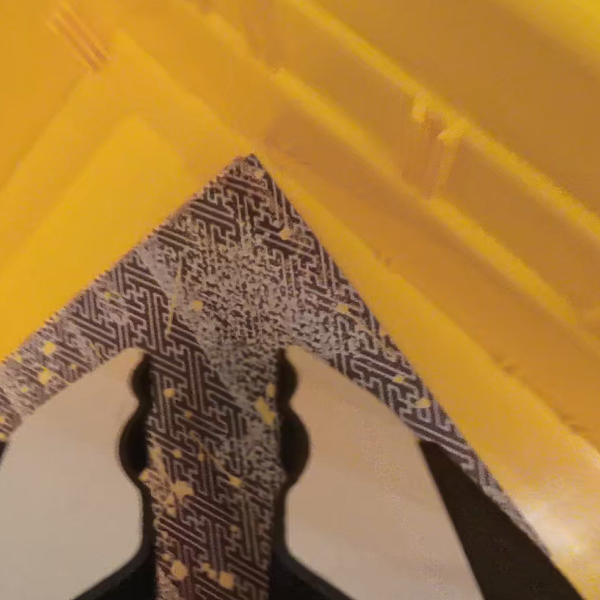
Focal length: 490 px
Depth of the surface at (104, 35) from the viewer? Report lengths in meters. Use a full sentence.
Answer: The surface at (104, 35) lies at roughly 0.188 m from the camera.
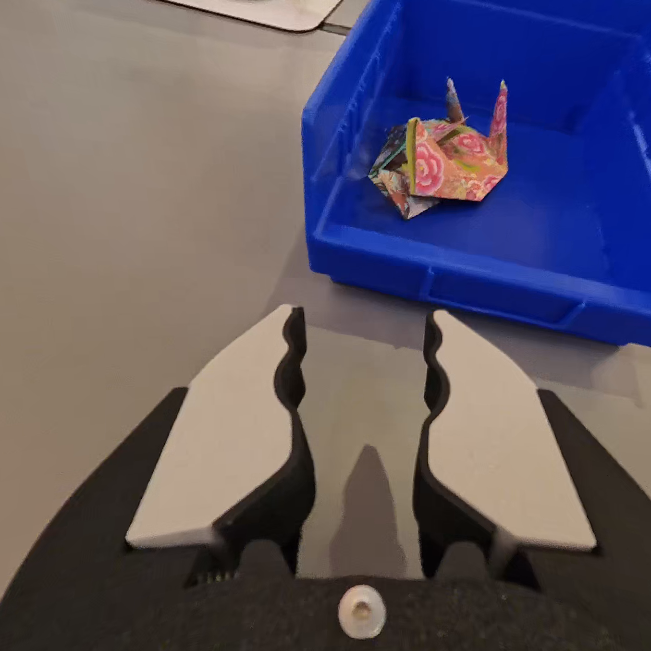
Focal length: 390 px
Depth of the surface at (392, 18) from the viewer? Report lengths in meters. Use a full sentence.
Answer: The surface at (392, 18) lies at roughly 0.298 m from the camera.
